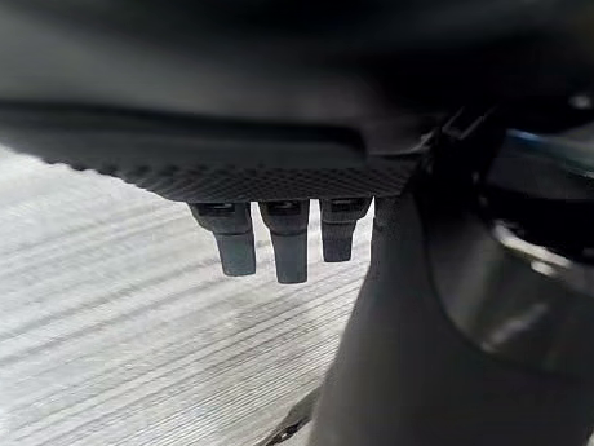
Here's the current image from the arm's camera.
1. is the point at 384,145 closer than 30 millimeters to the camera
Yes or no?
No
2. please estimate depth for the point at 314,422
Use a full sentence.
Relative to the camera, the point at 314,422 sits at a depth of 93 millimeters.
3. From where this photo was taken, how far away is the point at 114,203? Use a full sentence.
The photo places the point at 114,203 at a depth of 569 millimeters.
